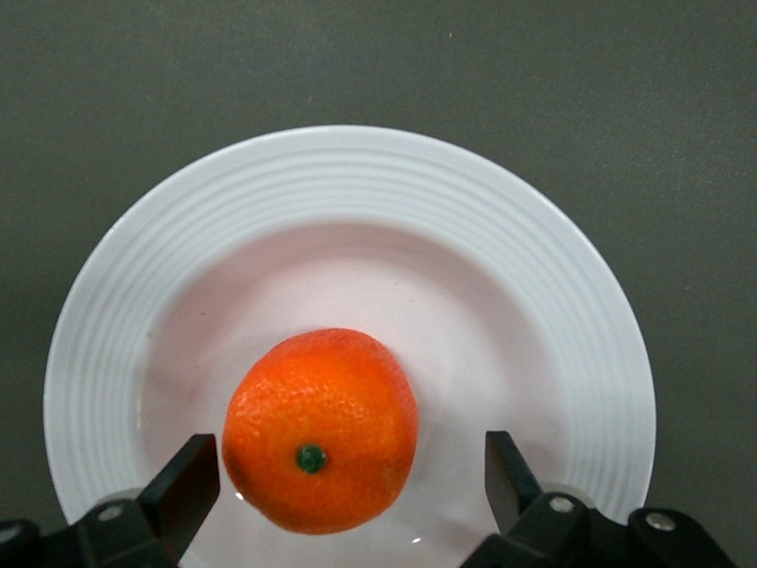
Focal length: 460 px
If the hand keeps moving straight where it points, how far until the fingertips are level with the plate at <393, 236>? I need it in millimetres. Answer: The forward offset of the plate at <393, 236> from the gripper's fingertips along the gripper's axis is 5 millimetres.
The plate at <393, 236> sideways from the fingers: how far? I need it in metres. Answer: The sideways correction needed to align the end effector with the plate at <393, 236> is 0.014 metres right.
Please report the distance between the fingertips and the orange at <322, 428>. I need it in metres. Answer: The Euclidean distance from the gripper fingertips to the orange at <322, 428> is 0.039 metres.
